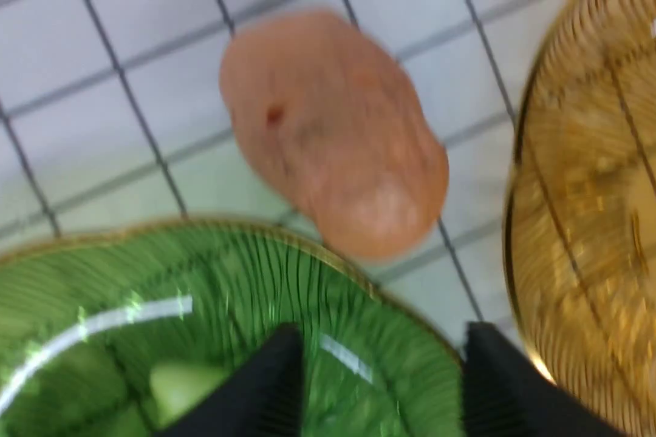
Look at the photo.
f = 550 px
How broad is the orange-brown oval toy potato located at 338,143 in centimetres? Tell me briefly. Probably around 5.6 cm.
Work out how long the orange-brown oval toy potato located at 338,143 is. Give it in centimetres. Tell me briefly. It measures roughly 8.7 cm.
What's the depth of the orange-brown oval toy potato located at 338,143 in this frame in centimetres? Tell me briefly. Estimated at 16.7 cm.
